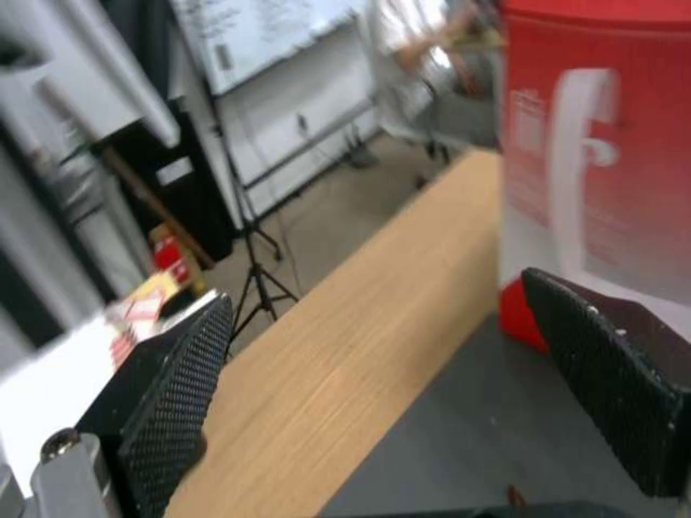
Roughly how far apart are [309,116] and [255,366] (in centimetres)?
238.2

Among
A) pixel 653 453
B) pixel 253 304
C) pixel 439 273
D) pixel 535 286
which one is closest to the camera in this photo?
pixel 653 453

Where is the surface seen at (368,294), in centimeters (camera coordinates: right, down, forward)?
(3.7, 4.0, 55.8)

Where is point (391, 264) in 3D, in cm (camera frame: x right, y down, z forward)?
(7.9, 0.4, 59.7)

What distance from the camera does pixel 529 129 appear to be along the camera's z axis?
13.41 inches

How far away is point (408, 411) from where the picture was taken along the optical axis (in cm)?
40.3

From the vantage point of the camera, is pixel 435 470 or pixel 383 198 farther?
pixel 383 198

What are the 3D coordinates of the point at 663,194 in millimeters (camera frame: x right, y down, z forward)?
(238, -37, 258)

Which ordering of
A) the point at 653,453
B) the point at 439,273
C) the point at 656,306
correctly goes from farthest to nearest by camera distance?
the point at 439,273 > the point at 656,306 > the point at 653,453

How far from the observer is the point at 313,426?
1.369 ft

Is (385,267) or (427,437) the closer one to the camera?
(427,437)

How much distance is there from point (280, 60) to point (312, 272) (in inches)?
45.35

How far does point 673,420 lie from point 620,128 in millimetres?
273

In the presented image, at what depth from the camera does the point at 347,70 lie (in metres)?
2.690

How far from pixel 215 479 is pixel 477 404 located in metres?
0.304

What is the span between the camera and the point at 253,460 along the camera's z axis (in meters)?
0.404

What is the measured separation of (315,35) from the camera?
7.905ft

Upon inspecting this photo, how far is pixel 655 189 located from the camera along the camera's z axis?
261mm

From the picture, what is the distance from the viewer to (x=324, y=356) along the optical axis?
0.490m

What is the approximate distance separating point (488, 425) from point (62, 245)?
66.1 centimetres

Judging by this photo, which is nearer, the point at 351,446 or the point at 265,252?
the point at 351,446

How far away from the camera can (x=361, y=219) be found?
2.236m

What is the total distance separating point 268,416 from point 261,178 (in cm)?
235.7
